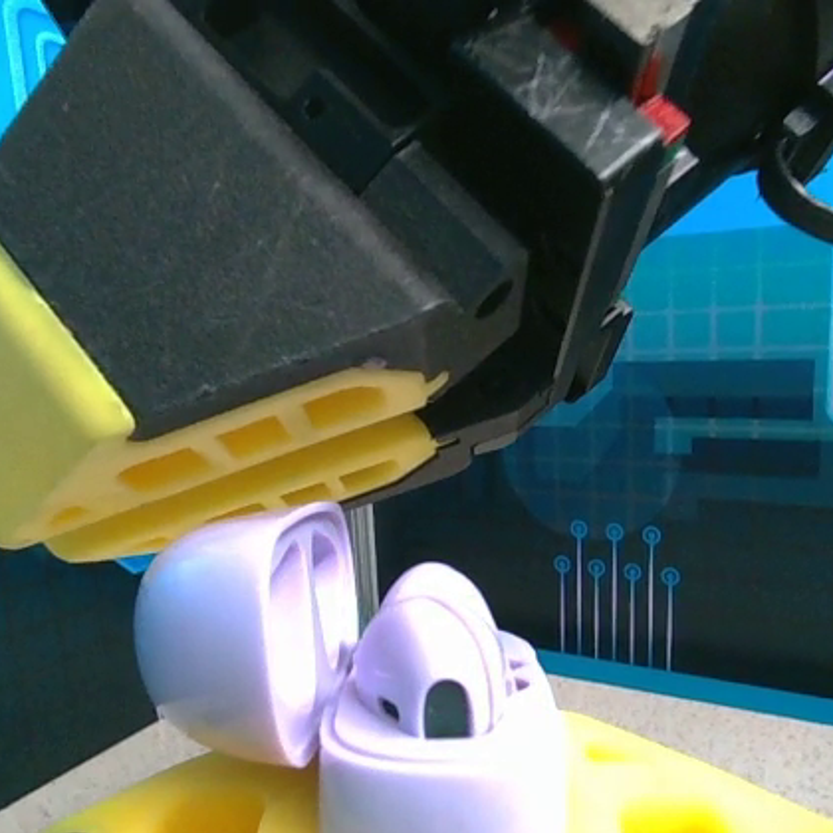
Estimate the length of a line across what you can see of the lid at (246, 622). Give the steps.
Actual size: about 2.0 cm
Edges: (235, 521), (261, 760)
Size in pixels = sqrt((261 - 235)^2 + (760 - 521)^2) = 240 px
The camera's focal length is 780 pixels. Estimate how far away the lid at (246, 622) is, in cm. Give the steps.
Distance = focal length * actual size / size in pixels = 780 * 2.0 / 240 = 6.5 cm
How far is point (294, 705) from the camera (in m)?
0.06
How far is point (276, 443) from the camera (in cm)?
9.8
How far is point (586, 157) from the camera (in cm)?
7.3
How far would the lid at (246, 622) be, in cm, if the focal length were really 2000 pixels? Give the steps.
Distance = focal length * actual size / size in pixels = 2000 * 2.0 / 240 = 16.7 cm
